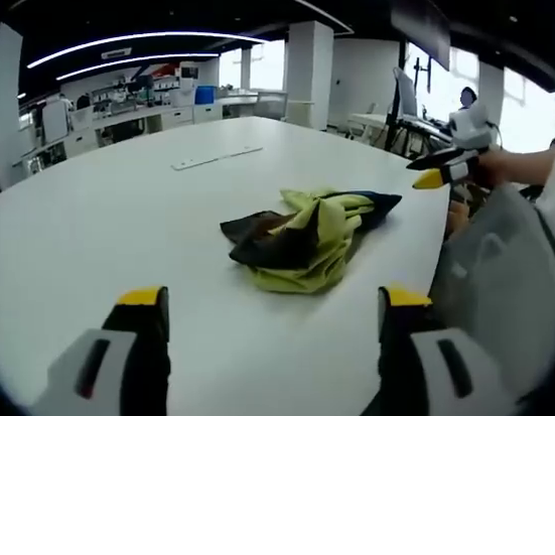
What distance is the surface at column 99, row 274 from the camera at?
About 20.3 cm.
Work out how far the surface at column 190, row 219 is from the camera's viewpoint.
About 33.3 cm.
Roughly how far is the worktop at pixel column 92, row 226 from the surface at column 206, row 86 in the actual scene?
About 268.2 cm.
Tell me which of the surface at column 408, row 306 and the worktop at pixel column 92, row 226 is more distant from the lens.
The worktop at pixel column 92, row 226.
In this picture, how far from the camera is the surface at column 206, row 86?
About 233.7 cm.
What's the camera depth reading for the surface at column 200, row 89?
About 231.6 cm.
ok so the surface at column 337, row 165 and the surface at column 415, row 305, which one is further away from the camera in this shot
The surface at column 337, row 165.
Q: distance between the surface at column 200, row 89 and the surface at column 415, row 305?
About 293.6 cm.
